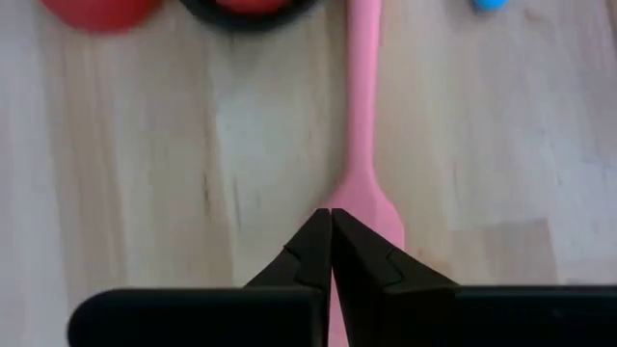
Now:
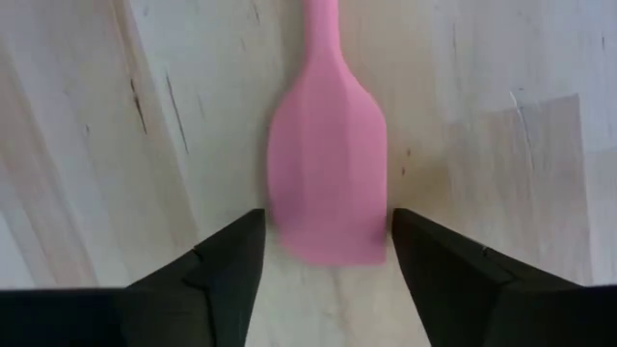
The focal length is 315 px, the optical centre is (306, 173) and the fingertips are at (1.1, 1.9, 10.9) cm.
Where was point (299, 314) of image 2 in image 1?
out of view
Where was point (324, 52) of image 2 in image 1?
[358, 173]
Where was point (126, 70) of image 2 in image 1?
[203, 166]
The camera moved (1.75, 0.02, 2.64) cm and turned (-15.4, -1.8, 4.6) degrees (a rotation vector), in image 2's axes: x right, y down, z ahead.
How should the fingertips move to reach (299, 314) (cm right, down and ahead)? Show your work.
Same point in image 1: out of view, so can't triangulate
Estimated depth ≈ 11.3 cm
Right of the camera = (x - centre x) × depth / focal length = (299 - 306) × 11.3 / 315 = -0.3 cm
Down from the camera = (y - centre y) × depth / focal length = (314 - 173) × 11.3 / 315 = 5.1 cm
From the fingertips = (right, down, depth) - fingertips = (-0.3, 5.1, 11.3) - (1.1, 1.9, 10.9) = (-1.4, 3.2, 0.4) cm
If I closed now, would that point be between the fingertips? no
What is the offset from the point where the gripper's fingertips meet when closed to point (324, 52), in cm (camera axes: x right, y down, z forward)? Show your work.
Same point in image 1: (358, 173)
Lens distortion: small
Without the rotation = (358, 173) rotated by (15.4, 1.8, -4.6) degrees = (367, 81)
Disparity in x = 367 - 324 = 43 px
Pixels from centre = 367 - 306 = 61 px
Depth = (focal length × move right - pixels from centre × move ahead) / disparity = (315 × 1.75 - 61 × 2.64) / 43 = (551.25 - 161.04) / 43 = 390.21 / 43 = 9.1 cm
Right of the camera = (x - centre x) × depth / focal length = (324 - 306) × 9.1 / 315 = 0.5 cm
Down from the camera = (y - centre y) × depth / focal length = (52 - 173) × 9.1 / 315 = -3.5 cm
From the fingertips = (right, down, depth) - fingertips = (0.5, -3.5, 9.1) - (1.1, 1.9, 10.9) = (-0.6, -5.4, -1.8) cm
If I closed now, would that point be between the fingertips? no
